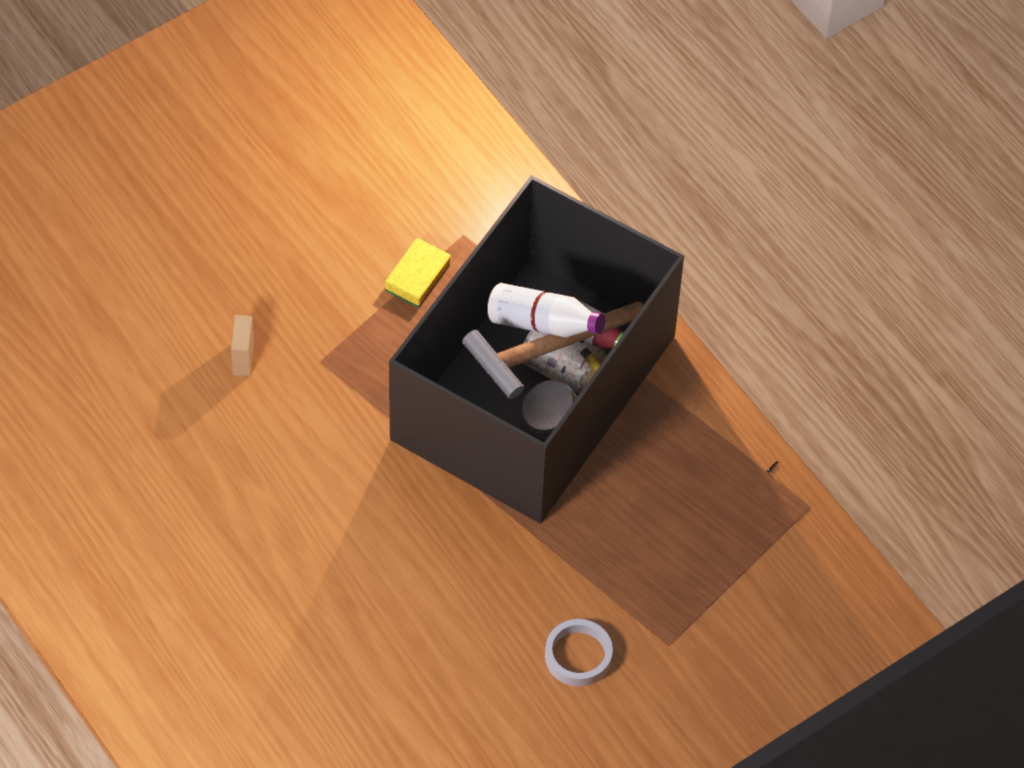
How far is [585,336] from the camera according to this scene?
5.143m

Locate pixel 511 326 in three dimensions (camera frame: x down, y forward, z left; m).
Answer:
(-0.086, 5.312, 0.001)

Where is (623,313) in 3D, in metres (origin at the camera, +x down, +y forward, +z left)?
(-0.103, 5.194, -0.163)

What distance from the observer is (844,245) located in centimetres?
630.9

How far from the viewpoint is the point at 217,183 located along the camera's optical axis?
544.0 cm

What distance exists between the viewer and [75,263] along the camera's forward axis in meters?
5.359

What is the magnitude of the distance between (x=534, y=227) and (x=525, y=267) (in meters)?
0.097

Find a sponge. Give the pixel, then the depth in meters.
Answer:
(417, 273), 5.327 meters

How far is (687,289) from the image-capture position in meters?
6.254

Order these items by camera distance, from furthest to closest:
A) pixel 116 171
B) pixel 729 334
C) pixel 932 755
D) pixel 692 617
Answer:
pixel 729 334
pixel 116 171
pixel 692 617
pixel 932 755

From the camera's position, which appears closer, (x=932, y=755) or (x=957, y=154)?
(x=932, y=755)

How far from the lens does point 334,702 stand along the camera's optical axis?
499.0cm

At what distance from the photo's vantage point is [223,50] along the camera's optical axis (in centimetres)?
557.0

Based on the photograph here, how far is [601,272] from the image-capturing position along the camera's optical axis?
5.279 metres

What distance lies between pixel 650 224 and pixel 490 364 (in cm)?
135.5

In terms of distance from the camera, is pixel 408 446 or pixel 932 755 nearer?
pixel 932 755

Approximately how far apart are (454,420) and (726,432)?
1.438ft

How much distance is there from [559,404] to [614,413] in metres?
0.087
